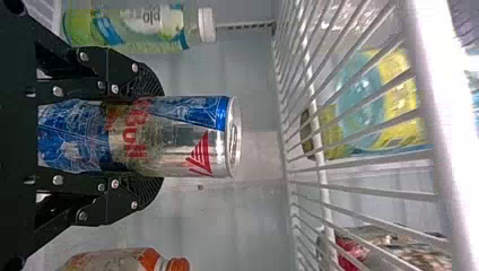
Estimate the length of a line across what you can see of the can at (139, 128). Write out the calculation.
Real span ≈ 4.5 cm
Endpoints: (139, 99), (139, 173)
Apparent span = 173 − 99 = 74 px
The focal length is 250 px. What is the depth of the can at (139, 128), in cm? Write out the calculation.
Depth = focal length × real span ÷ apparent span = 250 × 4.5 ÷ 74 = 15.2 cm
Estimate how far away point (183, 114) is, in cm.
14.1
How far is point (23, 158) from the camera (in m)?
0.083
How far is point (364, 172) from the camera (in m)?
0.433
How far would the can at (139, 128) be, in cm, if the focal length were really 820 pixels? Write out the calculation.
Depth = focal length × real span ÷ apparent span = 820 × 4.5 ÷ 74 = 49.9 cm
